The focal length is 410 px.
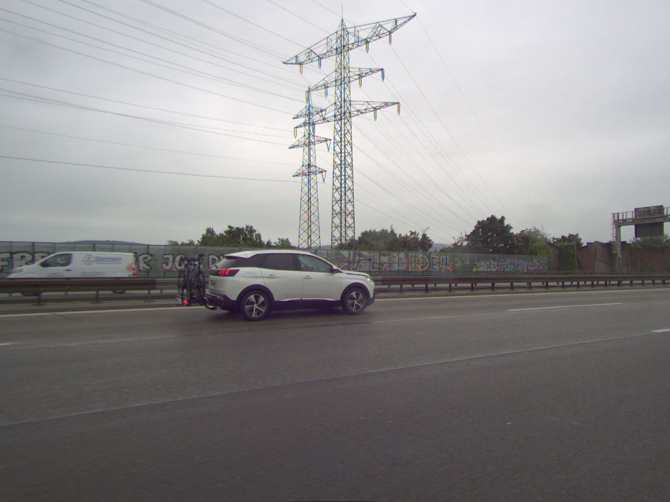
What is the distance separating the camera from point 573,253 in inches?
2297

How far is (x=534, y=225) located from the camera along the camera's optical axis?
6250 centimetres

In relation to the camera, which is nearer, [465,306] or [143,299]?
[143,299]

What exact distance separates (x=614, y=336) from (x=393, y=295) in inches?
314

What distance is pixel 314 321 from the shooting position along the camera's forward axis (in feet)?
30.4

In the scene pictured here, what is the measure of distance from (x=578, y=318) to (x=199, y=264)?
9198 mm

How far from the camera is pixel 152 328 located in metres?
8.25

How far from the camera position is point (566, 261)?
179 ft

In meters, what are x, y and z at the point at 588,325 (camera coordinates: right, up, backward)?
(5.73, -1.61, -9.29)

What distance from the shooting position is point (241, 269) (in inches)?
364

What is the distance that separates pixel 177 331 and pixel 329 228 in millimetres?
58214

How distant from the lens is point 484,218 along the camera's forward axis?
185 ft

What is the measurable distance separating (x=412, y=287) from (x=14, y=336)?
1379 cm

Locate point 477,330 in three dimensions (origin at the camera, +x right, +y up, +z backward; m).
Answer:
(2.92, -1.57, -8.44)

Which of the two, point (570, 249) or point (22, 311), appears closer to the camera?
point (22, 311)

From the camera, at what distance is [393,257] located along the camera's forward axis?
41.2 m

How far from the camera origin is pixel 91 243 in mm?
28698

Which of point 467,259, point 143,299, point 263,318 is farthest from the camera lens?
point 467,259

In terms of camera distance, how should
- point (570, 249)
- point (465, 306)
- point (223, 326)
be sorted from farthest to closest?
point (570, 249), point (465, 306), point (223, 326)

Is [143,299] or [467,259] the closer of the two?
[143,299]

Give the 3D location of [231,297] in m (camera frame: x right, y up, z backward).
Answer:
(-2.28, -0.99, -9.11)

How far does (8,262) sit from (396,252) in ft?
101

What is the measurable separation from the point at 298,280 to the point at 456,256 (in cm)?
3817
